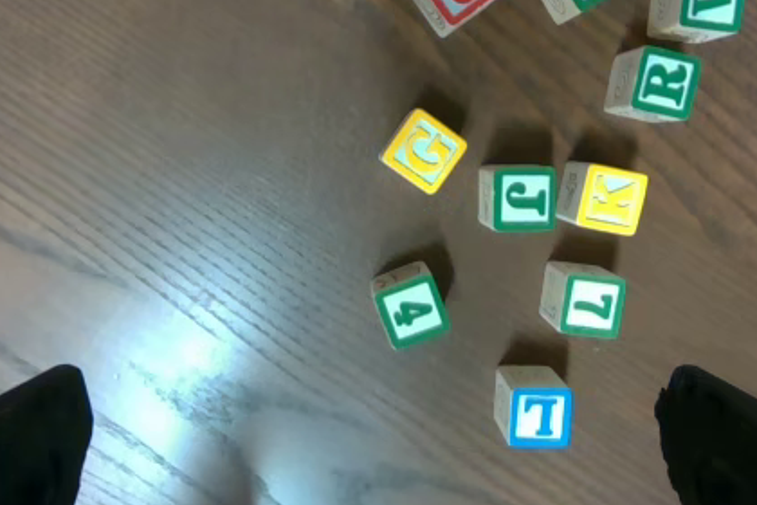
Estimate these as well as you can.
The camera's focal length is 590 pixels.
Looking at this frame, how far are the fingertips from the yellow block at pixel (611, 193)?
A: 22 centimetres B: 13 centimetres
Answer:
A
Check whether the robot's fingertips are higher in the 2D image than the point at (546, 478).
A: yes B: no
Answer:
A
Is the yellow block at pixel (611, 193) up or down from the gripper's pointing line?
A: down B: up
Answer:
A
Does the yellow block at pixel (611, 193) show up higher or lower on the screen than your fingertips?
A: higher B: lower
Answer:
A
